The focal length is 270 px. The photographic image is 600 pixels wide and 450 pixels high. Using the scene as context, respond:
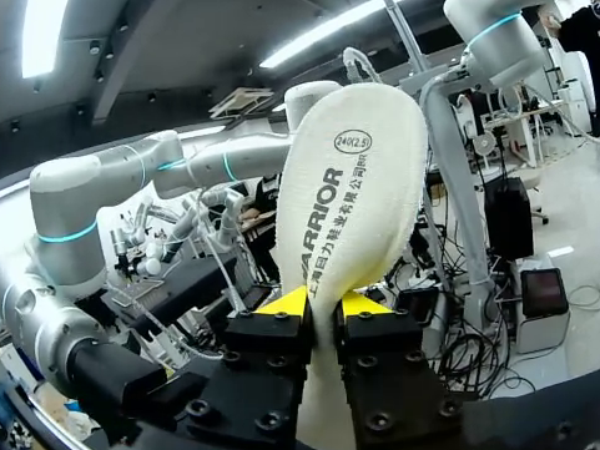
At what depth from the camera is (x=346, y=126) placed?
0.110m

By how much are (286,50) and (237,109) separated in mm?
2287

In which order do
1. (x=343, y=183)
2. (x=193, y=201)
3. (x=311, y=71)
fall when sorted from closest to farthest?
1. (x=343, y=183)
2. (x=193, y=201)
3. (x=311, y=71)

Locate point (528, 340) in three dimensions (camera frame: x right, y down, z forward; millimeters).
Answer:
(843, 490, 650)

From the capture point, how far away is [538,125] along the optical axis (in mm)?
2558

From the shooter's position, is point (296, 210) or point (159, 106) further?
point (159, 106)

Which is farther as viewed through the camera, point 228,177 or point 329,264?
point 228,177

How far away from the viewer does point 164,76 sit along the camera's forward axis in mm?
3464

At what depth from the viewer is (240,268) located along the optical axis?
200.2 cm

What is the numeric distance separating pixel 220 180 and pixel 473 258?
91.1cm

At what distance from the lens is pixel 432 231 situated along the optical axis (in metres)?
0.996

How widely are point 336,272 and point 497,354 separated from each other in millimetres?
1151

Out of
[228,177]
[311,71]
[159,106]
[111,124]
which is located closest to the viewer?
[228,177]

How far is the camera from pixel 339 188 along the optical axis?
0.354ft

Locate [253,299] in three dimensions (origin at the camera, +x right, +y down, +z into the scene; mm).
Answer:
(-330, 532, 1801)

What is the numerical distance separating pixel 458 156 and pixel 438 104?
0.189 meters

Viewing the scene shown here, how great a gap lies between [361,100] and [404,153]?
33mm

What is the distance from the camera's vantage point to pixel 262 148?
1.716 ft

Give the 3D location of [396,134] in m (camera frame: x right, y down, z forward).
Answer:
(0.040, -0.038, 0.101)

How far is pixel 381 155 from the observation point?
103 millimetres

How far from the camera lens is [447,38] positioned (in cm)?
366.8

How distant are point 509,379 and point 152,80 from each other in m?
5.242

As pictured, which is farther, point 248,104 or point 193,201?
point 248,104
